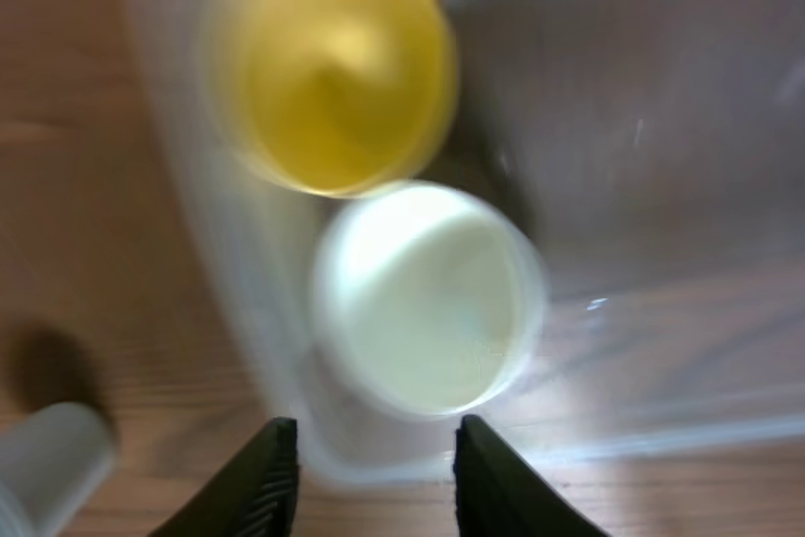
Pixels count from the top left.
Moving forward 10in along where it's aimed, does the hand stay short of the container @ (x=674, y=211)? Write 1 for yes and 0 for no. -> 0
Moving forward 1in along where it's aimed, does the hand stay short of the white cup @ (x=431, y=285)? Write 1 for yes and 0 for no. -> 1
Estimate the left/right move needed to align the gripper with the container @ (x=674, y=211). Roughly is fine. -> 15cm right.
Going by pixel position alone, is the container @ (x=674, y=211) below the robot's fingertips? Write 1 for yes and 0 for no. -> 0.
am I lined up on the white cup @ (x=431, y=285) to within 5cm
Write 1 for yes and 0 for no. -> 1
